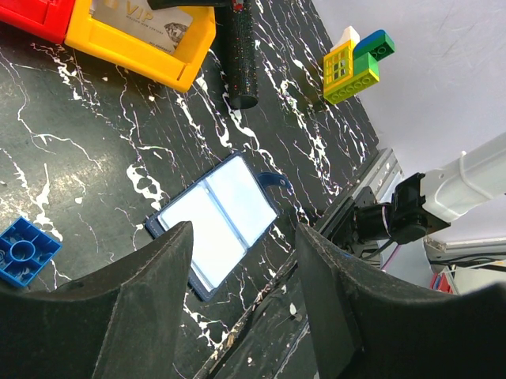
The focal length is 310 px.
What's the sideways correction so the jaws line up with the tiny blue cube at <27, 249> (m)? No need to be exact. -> 0.14 left
